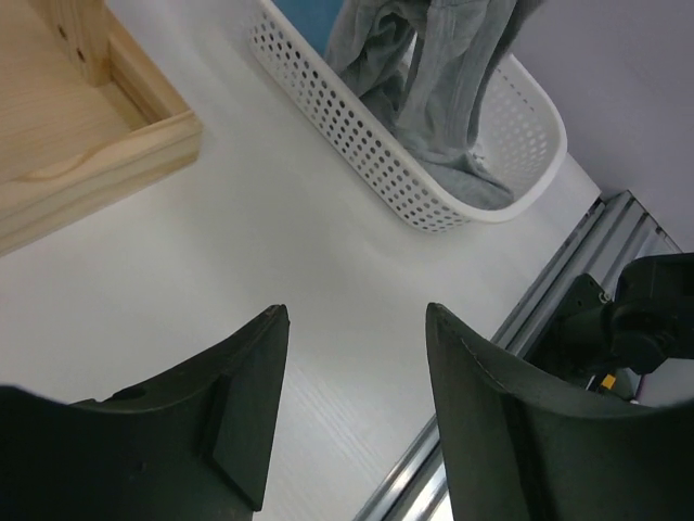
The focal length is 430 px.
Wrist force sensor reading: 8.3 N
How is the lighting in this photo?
The lighting is fairly dim and soft, with the gripper fingers looking very dark.
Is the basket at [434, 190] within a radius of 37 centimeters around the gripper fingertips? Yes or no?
Yes.
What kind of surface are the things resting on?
They are on a smooth, pale tabletop.
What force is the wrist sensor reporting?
The wrist force sensor reads 8.3 N.
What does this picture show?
A robot gripper's two dark fingers point over a pale tabletop with a white perforated basket holding grey cloth, part of a light wooden box or tray, and metal rails with dark equipment off to the right.
